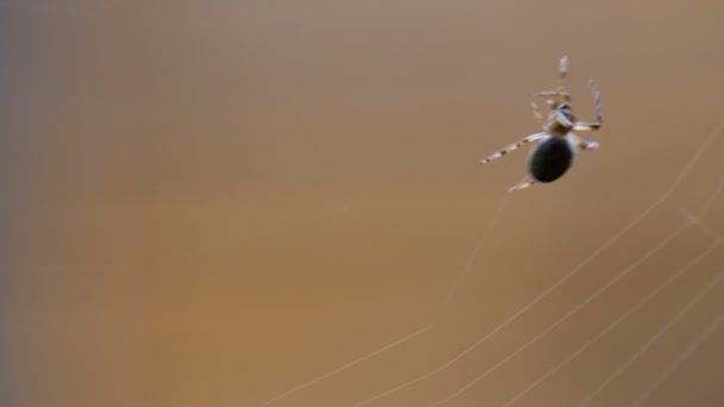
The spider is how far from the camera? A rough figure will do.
3 in
